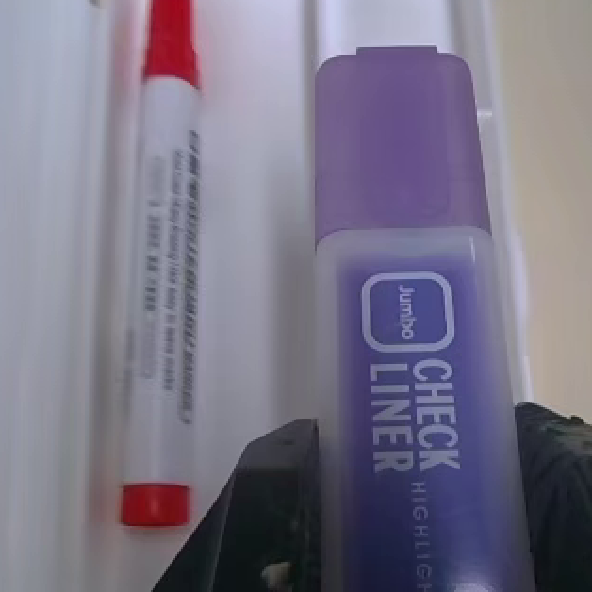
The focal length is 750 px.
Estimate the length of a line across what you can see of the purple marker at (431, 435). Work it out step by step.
Real span ≈ 2.2 cm
Edge pixels: (321, 436), (513, 435)
Span in pixels = √((513 - 321)² + (436 - 435)²) = 192 px
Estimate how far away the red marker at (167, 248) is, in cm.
15.7
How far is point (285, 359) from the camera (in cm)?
15.7
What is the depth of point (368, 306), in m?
0.091
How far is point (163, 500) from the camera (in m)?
0.142
